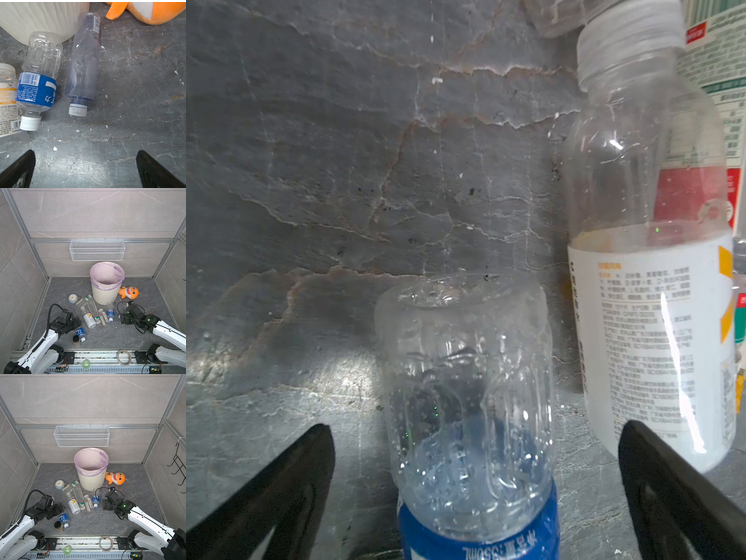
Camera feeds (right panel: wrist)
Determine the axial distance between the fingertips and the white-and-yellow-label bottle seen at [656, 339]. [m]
0.04 metres
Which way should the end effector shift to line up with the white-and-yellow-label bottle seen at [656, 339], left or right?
Right
